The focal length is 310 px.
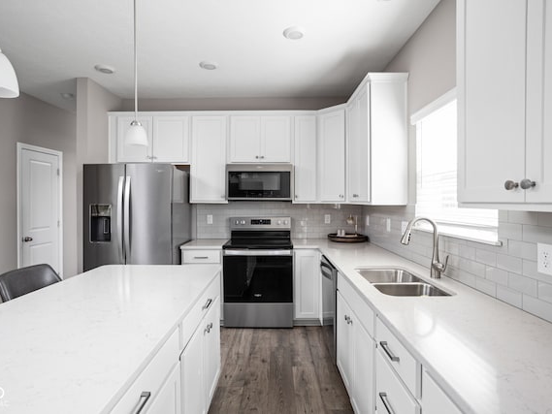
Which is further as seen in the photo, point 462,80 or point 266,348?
point 266,348

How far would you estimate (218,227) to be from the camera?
3891 millimetres

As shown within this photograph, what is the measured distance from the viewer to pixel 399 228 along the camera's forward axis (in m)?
2.67

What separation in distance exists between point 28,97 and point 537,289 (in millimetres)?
5082

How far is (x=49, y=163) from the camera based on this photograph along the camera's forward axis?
4.20 meters

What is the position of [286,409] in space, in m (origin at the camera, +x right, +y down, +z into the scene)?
(0.07, 1.29, 1.99)

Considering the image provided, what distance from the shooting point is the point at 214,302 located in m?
1.99

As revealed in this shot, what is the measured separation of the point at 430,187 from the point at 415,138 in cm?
43

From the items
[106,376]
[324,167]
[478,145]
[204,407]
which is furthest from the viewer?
[324,167]

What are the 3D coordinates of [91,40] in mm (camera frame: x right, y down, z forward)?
(-1490, -1349, 2524)

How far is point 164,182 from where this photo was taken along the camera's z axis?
3065 millimetres

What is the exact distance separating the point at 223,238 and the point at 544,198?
338cm

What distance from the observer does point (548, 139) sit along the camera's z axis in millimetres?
817

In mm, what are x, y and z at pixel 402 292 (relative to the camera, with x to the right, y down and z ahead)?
(766, 518, 1905)

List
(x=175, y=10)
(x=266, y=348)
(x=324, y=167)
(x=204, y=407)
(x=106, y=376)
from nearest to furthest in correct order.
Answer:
(x=106, y=376)
(x=204, y=407)
(x=175, y=10)
(x=266, y=348)
(x=324, y=167)

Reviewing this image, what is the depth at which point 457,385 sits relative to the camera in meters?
0.79

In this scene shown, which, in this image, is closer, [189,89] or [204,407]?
[204,407]

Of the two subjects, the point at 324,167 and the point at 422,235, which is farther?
the point at 324,167

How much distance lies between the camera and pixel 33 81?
339 cm

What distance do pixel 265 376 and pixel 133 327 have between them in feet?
5.25

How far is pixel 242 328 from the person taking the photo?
3.27 metres

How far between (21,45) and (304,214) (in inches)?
123

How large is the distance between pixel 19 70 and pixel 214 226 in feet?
8.27
